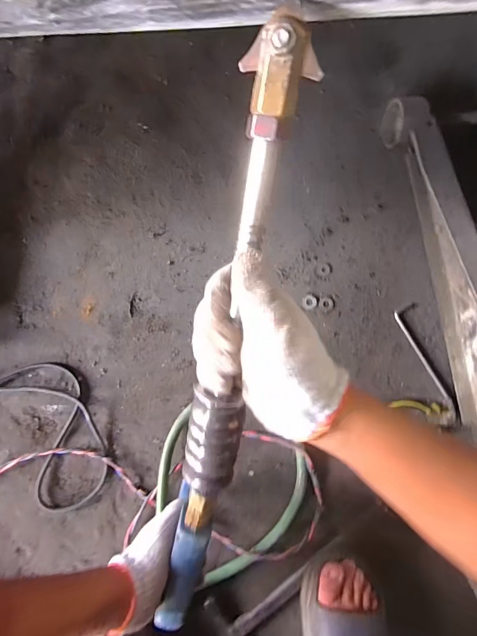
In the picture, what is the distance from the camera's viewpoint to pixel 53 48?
0.653 meters

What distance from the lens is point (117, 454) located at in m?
0.576

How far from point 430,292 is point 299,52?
54.4 centimetres

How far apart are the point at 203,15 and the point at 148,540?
453 millimetres

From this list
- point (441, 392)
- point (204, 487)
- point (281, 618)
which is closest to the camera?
point (204, 487)

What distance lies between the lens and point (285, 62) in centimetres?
19.3

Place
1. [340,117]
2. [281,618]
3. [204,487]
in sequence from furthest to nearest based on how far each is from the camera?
1. [340,117]
2. [281,618]
3. [204,487]

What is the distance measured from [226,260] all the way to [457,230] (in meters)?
0.361

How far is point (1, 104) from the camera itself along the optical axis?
667 millimetres

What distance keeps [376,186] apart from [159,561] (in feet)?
2.167

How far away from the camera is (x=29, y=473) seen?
1.843ft

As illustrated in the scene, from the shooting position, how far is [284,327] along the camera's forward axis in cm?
22.4

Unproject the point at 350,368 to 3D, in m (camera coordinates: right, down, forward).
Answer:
(0.187, 0.084, 0.615)

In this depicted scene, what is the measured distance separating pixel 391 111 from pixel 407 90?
0.478ft

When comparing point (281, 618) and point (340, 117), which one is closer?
point (281, 618)

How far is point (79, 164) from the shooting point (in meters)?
0.653

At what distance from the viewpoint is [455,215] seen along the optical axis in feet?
1.855

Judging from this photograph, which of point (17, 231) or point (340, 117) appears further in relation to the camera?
point (340, 117)

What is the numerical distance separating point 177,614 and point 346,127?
831mm

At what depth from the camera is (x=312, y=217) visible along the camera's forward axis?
0.659 m

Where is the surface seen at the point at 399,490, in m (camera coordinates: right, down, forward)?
(0.117, 0.126, 0.267)

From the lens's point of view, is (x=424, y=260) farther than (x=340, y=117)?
No

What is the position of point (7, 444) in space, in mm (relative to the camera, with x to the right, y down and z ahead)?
(-360, 197, 571)
